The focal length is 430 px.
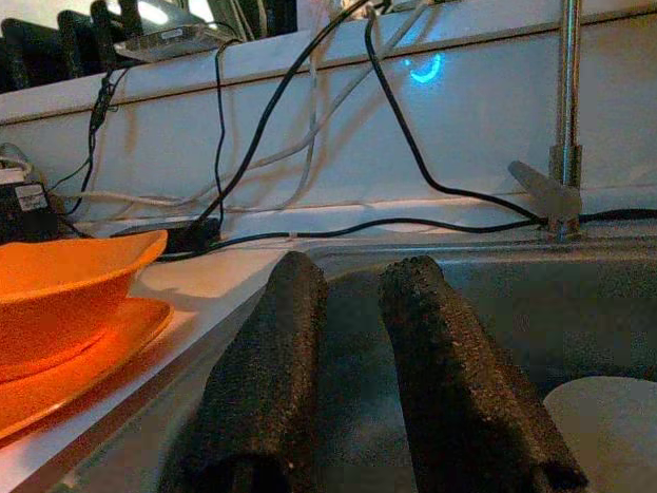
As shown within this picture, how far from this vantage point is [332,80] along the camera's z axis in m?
0.463

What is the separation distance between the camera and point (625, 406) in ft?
1.137

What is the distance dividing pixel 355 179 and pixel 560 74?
0.751 feet

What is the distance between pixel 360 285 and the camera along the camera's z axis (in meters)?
0.400

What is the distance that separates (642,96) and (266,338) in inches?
18.52

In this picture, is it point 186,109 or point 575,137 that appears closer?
point 575,137

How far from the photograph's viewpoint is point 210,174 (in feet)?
1.784

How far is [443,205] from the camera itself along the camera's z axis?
0.465m

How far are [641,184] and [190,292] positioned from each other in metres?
0.457

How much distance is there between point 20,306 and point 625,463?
404mm

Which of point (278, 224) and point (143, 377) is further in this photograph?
point (278, 224)

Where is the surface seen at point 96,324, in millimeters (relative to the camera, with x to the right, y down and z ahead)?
(-146, 49, 261)

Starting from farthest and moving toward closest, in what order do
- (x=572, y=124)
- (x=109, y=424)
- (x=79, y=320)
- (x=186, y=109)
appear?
(x=186, y=109)
(x=572, y=124)
(x=79, y=320)
(x=109, y=424)

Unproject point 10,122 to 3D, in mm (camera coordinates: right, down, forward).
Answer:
(-487, -189, 632)

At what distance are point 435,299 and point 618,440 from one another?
0.349 metres

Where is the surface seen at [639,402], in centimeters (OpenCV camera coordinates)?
(25.8, 12.9, 34.8)

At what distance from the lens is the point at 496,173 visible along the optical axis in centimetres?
44.7

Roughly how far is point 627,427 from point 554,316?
0.098 meters

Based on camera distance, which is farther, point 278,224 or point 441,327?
point 278,224

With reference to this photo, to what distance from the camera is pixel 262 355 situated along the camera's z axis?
2.56 inches

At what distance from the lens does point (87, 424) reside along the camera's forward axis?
0.212 m

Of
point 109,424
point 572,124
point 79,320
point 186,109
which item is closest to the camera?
point 109,424

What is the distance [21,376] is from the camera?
245 millimetres
